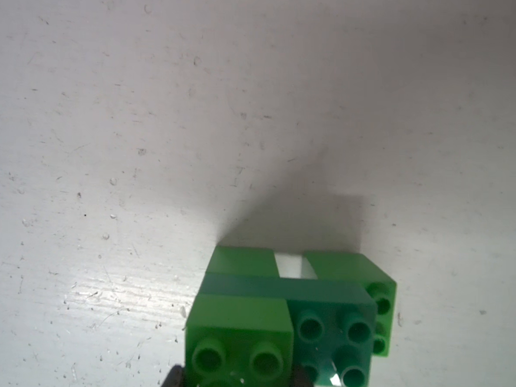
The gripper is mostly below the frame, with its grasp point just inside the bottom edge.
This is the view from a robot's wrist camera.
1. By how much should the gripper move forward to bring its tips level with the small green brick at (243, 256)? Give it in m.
Around 0.061 m
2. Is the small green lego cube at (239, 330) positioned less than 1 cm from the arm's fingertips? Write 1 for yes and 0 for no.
0
